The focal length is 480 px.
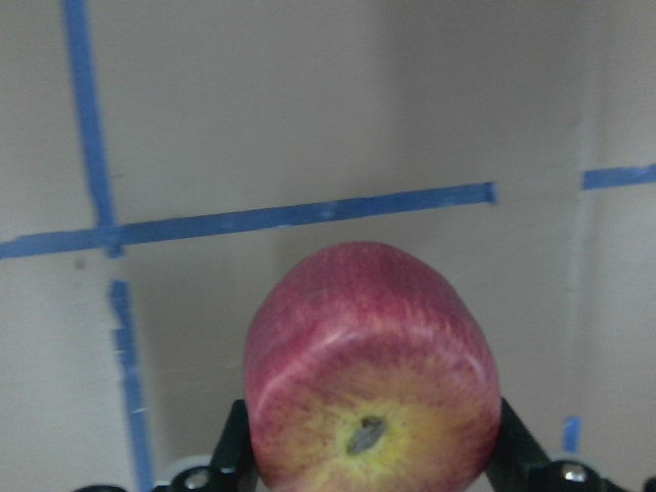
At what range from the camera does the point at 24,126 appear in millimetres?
210

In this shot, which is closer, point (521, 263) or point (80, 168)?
point (80, 168)

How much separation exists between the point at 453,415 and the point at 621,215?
189 mm

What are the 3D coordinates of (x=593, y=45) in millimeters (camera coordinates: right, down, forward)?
(130, -100, 233)

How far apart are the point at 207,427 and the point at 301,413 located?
0.148 m

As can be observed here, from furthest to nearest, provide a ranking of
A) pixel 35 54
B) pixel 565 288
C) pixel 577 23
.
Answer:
pixel 565 288, pixel 577 23, pixel 35 54

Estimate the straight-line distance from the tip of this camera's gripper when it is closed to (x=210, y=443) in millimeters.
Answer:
129

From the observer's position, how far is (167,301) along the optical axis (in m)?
0.235

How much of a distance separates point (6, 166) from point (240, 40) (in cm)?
11.9

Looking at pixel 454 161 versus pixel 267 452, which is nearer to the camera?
pixel 267 452

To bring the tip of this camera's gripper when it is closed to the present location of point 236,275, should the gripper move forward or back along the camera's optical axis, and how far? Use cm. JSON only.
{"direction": "forward", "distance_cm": 7.6}

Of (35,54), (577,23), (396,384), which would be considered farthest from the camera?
(577,23)

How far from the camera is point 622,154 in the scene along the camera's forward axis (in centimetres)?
24.7

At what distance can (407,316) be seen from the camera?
0.123m

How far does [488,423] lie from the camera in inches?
5.11

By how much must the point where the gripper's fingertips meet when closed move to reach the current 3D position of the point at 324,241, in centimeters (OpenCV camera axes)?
(-1.6, -6.1, 7.7)

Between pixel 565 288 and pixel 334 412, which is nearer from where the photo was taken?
pixel 334 412

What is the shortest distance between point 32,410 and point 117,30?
0.617 ft

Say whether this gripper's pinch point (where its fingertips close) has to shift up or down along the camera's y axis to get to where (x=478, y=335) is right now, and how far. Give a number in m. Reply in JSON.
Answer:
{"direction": "up", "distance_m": 0.033}

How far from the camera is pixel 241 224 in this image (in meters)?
0.231

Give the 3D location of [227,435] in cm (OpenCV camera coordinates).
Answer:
(-2.8, 5.1, 12.9)

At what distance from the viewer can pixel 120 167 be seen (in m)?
0.219

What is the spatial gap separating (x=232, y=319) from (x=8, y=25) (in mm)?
163

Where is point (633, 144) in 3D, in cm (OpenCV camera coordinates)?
(15.8, -5.4, 24.7)

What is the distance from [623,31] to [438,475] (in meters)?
0.230

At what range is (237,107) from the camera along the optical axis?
0.721 feet

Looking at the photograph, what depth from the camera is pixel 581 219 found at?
252mm
